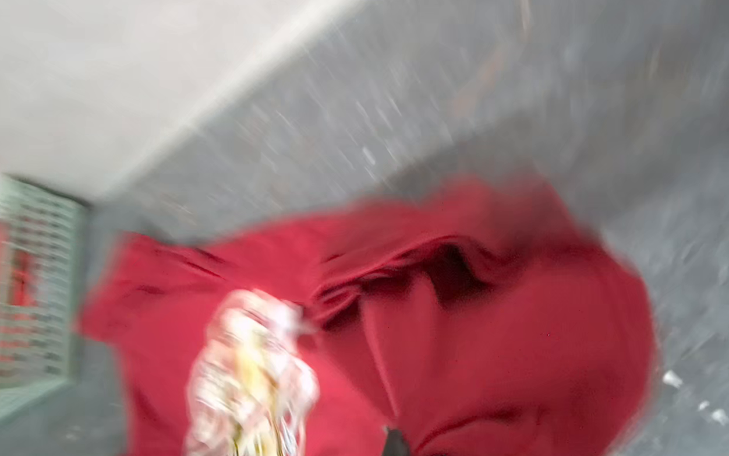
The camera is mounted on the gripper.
Q1. Range to the spot at pixel 704,234, in m? Number only.
A1. 0.196

Q2. Range to the spot at pixel 51,352, in m? Number only.
A2. 0.519

Q3. Range to the spot at pixel 16,391, in m? Number only.
A3. 0.487

Q4. Range to the spot at pixel 177,29, in m? Number only.
A4. 0.415

Q5. Range to the spot at pixel 74,207, in m? Number only.
A5. 0.603

Q6. Range to the spot at pixel 722,348, in m? Number only.
A6. 0.183

